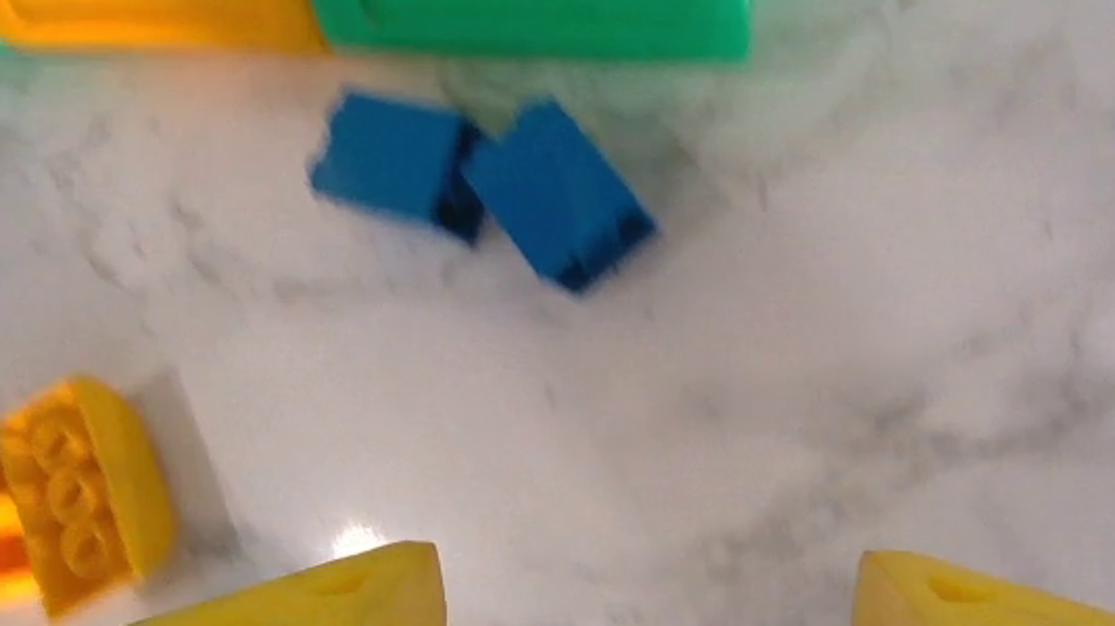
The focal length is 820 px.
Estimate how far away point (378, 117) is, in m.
0.22
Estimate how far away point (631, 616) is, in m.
0.22
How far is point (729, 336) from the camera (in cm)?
22.4
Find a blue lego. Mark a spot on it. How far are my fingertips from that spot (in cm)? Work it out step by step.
Where the fingertips would meet: at (650, 590), depth ≈ 9.3 cm
Blue lego: at (546, 182), depth ≈ 20.8 cm
Ahead = object depth − fingertip depth = 20.8 − 9.3 = 11.5 cm
Right of the fingertips ≈ -2.6 cm
Down from the fingertips ≈ -5.9 cm
Straight-line distance = √(ahead² + right² + down²) = √(11.5² + (-2.6)² + (-5.9)²) = 13.2 cm
